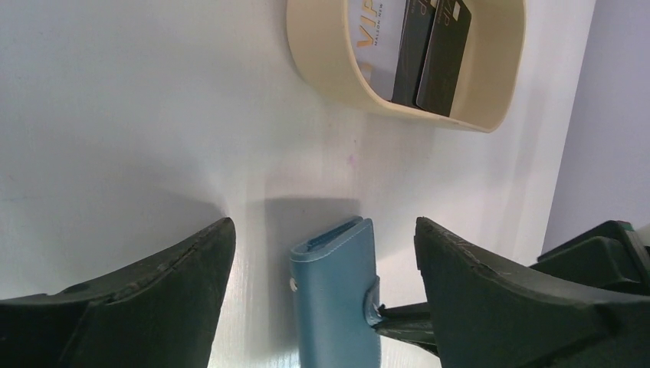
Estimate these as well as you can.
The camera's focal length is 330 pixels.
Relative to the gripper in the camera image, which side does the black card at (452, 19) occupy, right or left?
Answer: right
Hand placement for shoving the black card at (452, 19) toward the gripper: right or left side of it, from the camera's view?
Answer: right
